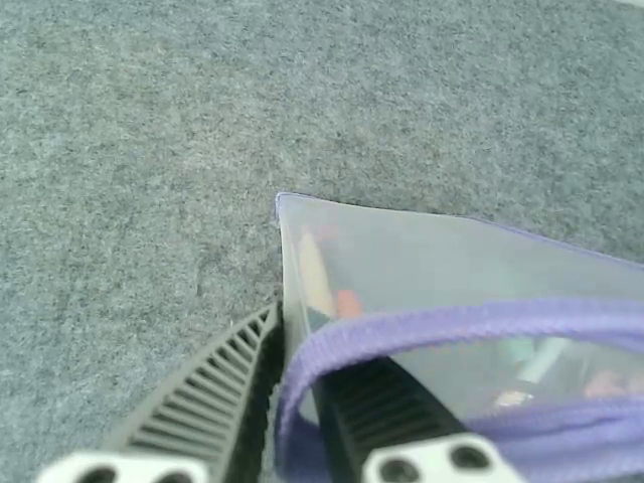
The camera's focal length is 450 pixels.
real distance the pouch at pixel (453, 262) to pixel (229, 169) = 153 mm
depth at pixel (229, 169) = 294 mm
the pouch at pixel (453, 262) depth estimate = 282 mm
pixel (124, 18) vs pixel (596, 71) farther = Pixel (596, 71)
